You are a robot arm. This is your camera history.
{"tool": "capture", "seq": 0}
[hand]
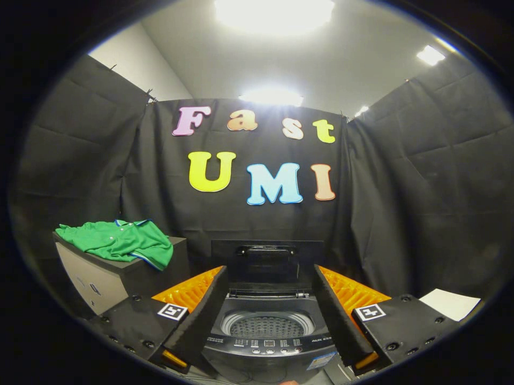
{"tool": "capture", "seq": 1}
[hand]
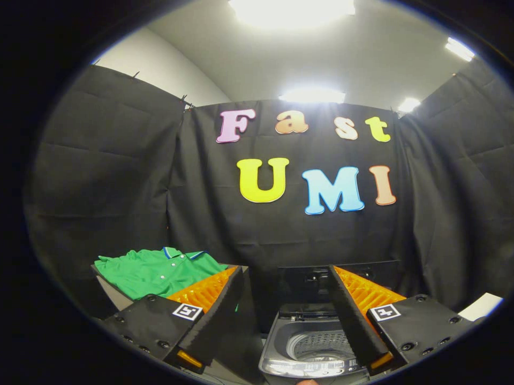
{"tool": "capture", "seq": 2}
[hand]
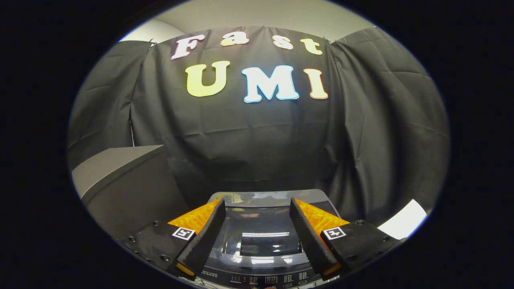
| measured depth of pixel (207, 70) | 71 cm |
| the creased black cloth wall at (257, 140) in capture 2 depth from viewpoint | 83 cm |
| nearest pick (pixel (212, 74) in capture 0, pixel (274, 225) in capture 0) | pixel (274, 225) in capture 0 |
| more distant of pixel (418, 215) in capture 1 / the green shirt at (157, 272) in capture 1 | pixel (418, 215) in capture 1 |
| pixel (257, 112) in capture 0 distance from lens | 129 cm |
